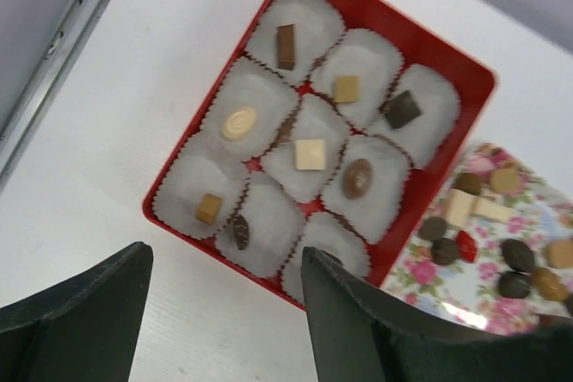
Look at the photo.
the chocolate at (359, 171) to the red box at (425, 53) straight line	11.9 centimetres
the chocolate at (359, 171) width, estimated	2.8 centimetres
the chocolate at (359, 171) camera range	33.6 centimetres
